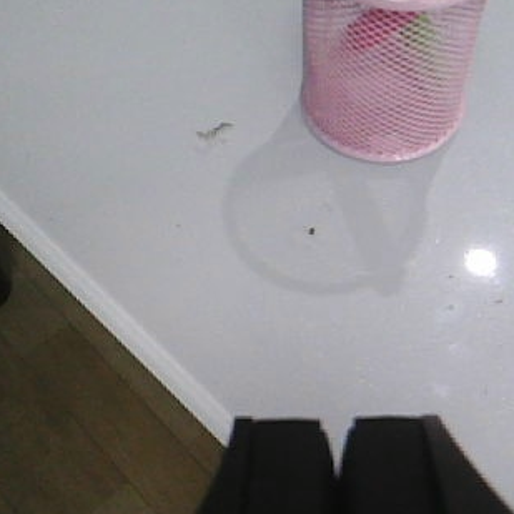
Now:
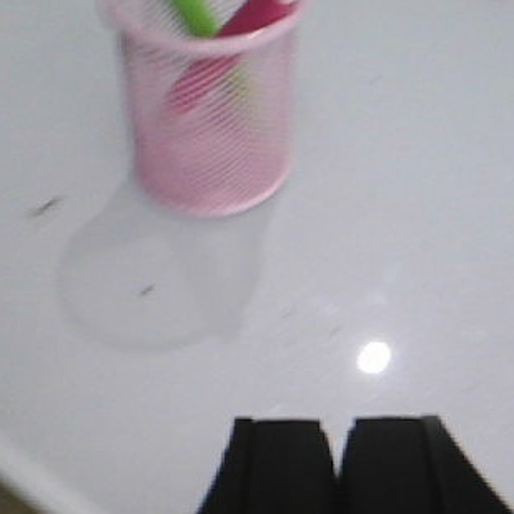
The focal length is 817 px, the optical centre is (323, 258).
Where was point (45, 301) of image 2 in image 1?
[212, 232]
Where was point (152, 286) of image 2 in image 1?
[313, 228]
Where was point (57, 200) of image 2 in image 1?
[226, 124]
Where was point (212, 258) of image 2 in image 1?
[374, 205]
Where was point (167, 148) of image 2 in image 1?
[343, 90]
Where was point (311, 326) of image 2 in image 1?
[469, 291]
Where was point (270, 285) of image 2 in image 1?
[430, 241]
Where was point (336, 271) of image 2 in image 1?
[500, 234]
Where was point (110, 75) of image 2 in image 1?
out of view
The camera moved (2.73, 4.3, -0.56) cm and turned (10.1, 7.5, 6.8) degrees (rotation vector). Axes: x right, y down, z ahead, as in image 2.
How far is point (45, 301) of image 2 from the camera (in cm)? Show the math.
Match in image 1: (212, 232)
Lens distortion: small
Without the rotation = (212, 232) rotated by (-10.1, -7.5, -6.8) degrees = (105, 398)
Disparity in y = 398 - 301 = 97 px
Pixels from centre = 398 - 258 = 140 px
Depth = (focal length · move down - pixels from centre · move ahead) / disparity = (817 · 4.3 - 140 · (-0.56)) / 97 = (3513.1 - (-78.4)) / 97 = 3591.5 / 97 = 37.0 cm
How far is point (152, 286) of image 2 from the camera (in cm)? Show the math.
Match in image 1: (313, 228)
Lens distortion: small
Without the rotation = (313, 228) rotated by (-10.1, -7.5, -6.8) degrees = (210, 381)
Disparity in y = 381 - 286 = 95 px
Pixels from centre = 381 - 258 = 123 px
Depth = (focal length · move down - pixels from centre · move ahead) / disparity = (817 · 4.3 - 123 · (-0.56)) / 95 = (3513.1 - (-68.88)) / 95 = 3581.98 / 95 = 37.7 cm
